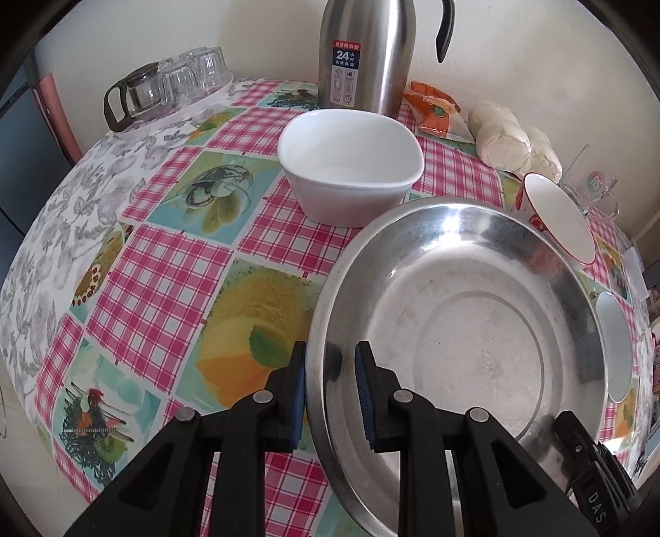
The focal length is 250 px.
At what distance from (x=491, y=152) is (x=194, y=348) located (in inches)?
15.46

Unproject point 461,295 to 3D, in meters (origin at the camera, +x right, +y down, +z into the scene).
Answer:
(0.091, 0.008, 0.157)

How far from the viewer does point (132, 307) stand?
0.550 ft

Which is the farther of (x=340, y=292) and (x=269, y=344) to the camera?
(x=269, y=344)

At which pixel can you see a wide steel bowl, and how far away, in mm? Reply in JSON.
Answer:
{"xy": [474, 331], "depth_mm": 147}

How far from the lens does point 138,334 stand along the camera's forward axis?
158mm

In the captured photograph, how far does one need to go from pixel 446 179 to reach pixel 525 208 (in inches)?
4.07

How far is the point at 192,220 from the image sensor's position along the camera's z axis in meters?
0.207

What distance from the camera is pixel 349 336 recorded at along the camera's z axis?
0.431 feet

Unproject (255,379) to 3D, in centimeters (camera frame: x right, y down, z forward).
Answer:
(-4.8, 6.3, 15.4)

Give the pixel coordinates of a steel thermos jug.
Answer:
(367, 54)

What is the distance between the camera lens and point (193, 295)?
177 mm

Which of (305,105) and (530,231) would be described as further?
(305,105)

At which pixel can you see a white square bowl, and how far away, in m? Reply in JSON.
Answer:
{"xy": [351, 161], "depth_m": 0.234}

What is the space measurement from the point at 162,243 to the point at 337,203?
0.162m

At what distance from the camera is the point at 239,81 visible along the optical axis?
0.375 metres

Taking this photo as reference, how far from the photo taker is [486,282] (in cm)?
16.2

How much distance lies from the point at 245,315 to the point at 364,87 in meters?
0.302

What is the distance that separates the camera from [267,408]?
0.235 feet

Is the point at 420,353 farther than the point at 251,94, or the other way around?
the point at 251,94

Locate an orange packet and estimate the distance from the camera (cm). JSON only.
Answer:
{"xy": [433, 108], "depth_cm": 26.0}
